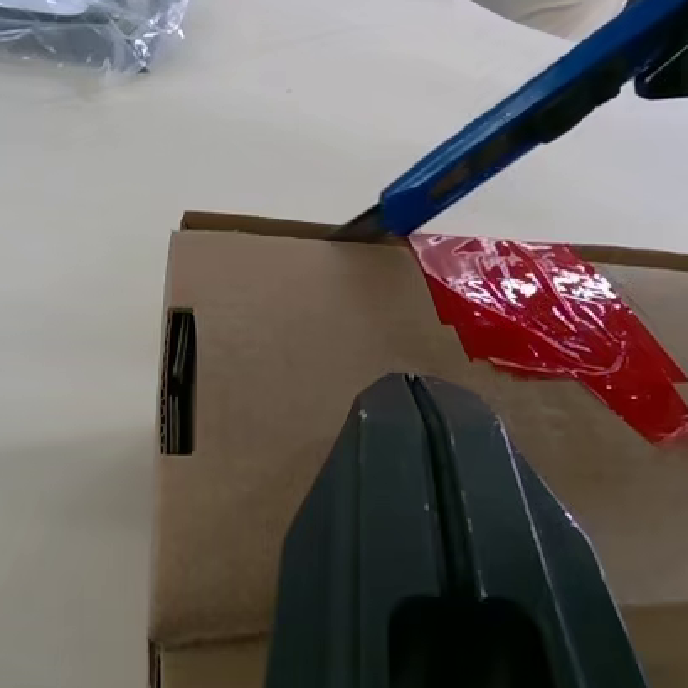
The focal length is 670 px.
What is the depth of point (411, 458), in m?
0.071
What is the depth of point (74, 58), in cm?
34.7
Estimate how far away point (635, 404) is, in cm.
12.2
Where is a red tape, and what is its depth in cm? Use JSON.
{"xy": [550, 322], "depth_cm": 13.5}
